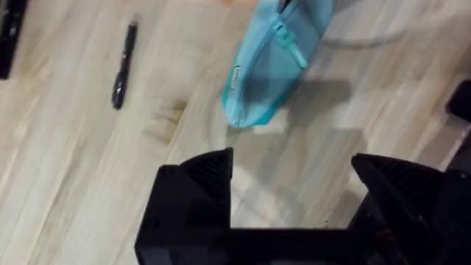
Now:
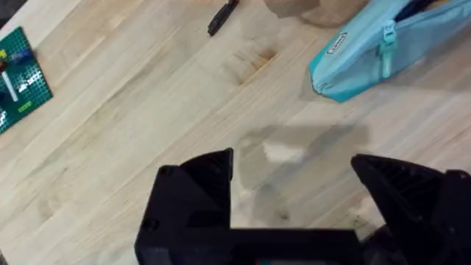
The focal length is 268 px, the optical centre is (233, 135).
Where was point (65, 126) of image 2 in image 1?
[22, 251]
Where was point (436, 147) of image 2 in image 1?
[365, 130]
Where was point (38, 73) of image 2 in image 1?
out of view
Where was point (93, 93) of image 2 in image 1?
[34, 209]
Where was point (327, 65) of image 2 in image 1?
[234, 102]
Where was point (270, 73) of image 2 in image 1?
[191, 122]
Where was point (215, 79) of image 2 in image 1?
[143, 147]
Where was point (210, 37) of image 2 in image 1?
[118, 110]
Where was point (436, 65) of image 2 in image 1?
[334, 55]
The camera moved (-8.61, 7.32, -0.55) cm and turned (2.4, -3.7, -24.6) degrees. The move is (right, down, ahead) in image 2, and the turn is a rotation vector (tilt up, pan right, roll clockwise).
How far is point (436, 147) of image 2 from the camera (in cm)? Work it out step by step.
In image 1: (365, 130)
Lens distortion: small
Corrected for the turn = (365, 130) rotated by (-2.4, 3.7, 24.6) degrees = (375, 202)
Shift in x = 375 - 436 = -61 px
Pixels from centre = 375 - 233 = 142 px
Depth = (focal length * move right - pixels from centre * move ahead) / shift = (268 * (-8.61) - 142 * (-0.55)) / (-61) = (-2307.48 - (-78.1)) / (-61) = -2229.38 / (-61) = 36.5 cm
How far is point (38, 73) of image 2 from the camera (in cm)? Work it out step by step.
In image 1: out of view, so can't triangulate
Depth: about 50.9 cm
